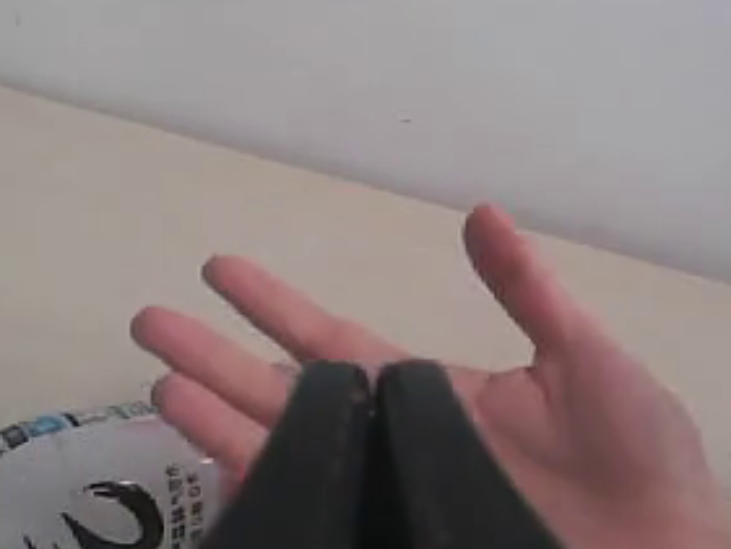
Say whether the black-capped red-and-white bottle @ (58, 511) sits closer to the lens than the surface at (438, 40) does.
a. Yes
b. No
a
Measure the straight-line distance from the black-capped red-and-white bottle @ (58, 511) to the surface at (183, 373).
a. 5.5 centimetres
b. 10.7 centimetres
b
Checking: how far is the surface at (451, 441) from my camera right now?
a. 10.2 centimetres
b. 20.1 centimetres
a
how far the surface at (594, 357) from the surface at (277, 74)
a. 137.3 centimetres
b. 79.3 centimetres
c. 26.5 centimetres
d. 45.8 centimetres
d
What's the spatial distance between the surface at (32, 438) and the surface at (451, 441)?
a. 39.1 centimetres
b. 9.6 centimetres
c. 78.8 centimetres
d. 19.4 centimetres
a
